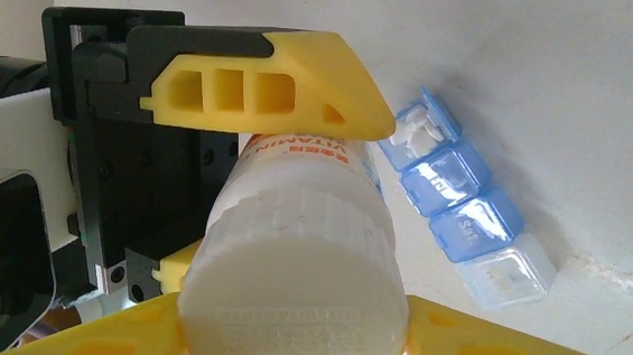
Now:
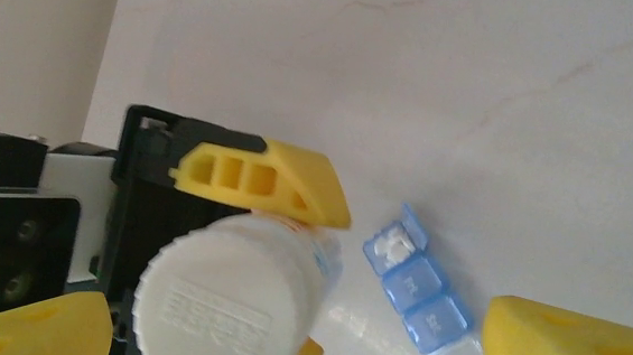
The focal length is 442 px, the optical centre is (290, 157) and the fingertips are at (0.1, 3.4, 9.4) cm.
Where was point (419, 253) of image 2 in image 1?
[449, 146]
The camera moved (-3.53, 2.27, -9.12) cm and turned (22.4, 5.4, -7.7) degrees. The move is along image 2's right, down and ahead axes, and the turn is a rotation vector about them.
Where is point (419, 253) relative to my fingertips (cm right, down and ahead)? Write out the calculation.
In image 1: (449, 146)
Lens distortion: small
Corrected for the turn = (449, 146) rotated by (-22.4, -5.4, 7.7) degrees = (401, 344)
Parallax in y = 344 − 253 = 91 px
Pixels from centre = 344 − 157 = 187 px
Depth = (focal length × move down − pixels from centre × move ahead) ÷ parallax = (442 × 2.27 − 187 × (-9.12)) ÷ 91 = (1003.34 − (-1705.44)) ÷ 91 = 2708.78 ÷ 91 = 29.8 cm
Right of the camera = (x − centre x) × depth ÷ focal length = (419 − 290) × 29.8 ÷ 442 = 8.7 cm
Down from the camera = (y − centre y) × depth ÷ focal length = (253 − 157) × 29.8 ÷ 442 = 6.5 cm
From the fingertips = (right, down, depth) − fingertips = (8.7, 6.5, 29.8) − (0.1, 3.4, 9.4) = (8.6, 3.1, 20.4) cm
Would closing now pinch that exact spot? no
